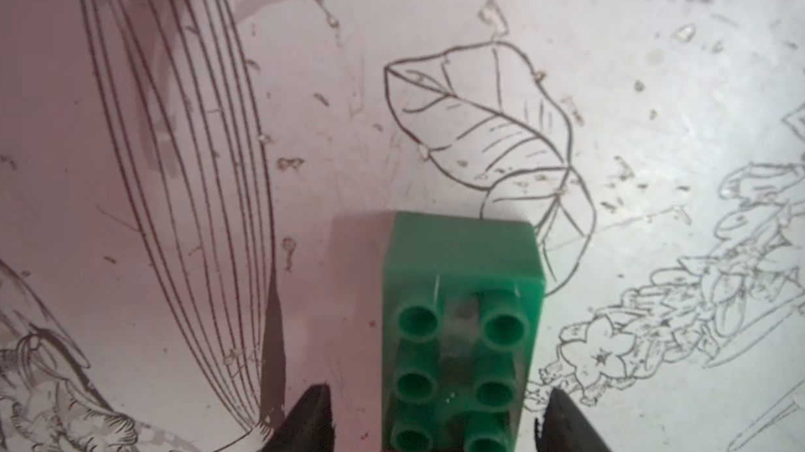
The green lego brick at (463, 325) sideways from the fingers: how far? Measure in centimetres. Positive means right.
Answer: +0.5
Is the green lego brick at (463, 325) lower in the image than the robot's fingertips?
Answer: no
